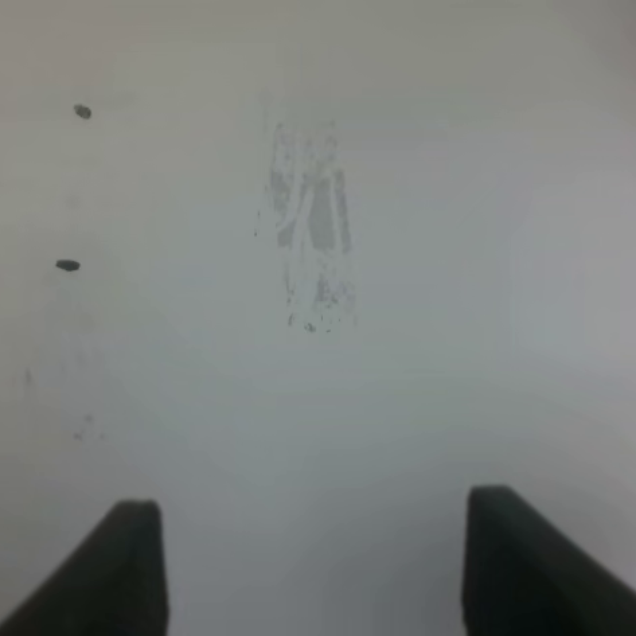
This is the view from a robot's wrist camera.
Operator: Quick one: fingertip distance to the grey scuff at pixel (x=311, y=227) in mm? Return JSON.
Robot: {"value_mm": 372}
